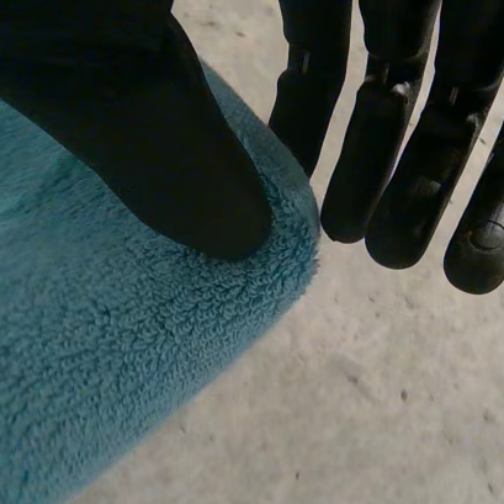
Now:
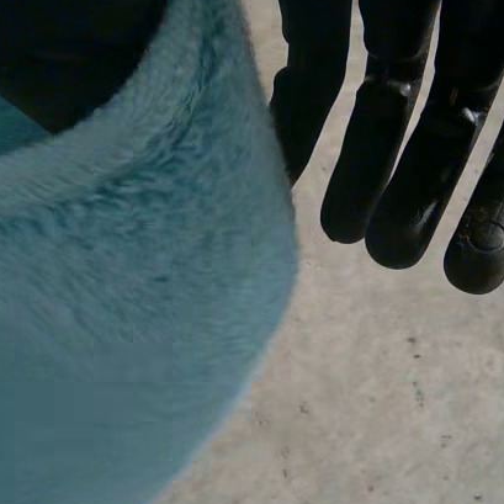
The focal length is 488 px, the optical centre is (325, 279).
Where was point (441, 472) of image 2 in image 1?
out of view
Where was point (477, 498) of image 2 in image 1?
out of view
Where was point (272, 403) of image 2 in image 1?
[456, 420]
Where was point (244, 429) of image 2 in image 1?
[437, 452]
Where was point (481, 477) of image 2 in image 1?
out of view
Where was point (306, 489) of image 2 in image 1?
out of view
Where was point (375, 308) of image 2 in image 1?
out of view
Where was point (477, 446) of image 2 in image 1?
out of view
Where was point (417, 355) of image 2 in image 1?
out of view
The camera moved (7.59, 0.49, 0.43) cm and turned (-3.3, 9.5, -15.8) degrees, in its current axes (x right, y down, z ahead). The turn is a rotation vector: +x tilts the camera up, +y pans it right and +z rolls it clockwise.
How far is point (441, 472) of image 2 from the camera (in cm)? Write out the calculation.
Match in image 1: out of view, so can't triangulate
Estimated depth ≈ 67.7 cm
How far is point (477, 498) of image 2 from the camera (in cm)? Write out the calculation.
Match in image 1: out of view, so can't triangulate
Estimated depth ≈ 69.5 cm
